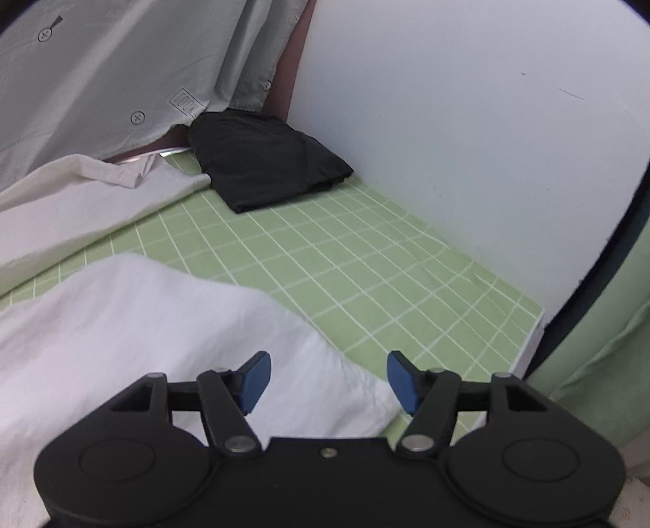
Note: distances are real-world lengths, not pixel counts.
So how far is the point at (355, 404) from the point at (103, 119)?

~24.3 inches

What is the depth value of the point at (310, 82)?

It's roughly 21.8 inches from the lens.

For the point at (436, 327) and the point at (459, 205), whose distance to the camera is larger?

The point at (459, 205) is more distant.

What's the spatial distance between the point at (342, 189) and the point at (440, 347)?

It comes to 13.4 inches.

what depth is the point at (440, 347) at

About 11.6 inches from the camera.

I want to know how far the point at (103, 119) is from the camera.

The depth is 15.1 inches.

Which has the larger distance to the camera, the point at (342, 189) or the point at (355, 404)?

The point at (342, 189) is further away.

